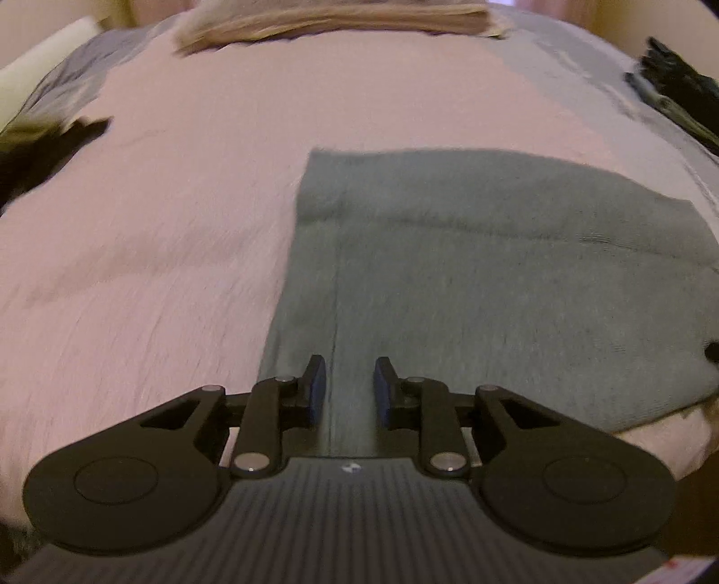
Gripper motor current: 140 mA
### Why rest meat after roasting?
To keep its juices in

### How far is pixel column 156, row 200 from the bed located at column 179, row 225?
Around 5.9 cm, point to point.

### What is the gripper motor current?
The gripper motor current is 140 mA.

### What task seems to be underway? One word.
Folding

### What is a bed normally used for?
Sleeping or resting

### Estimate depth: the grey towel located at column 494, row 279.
Its depth is about 17.6 cm.

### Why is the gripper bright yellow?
It isn't; it's black.

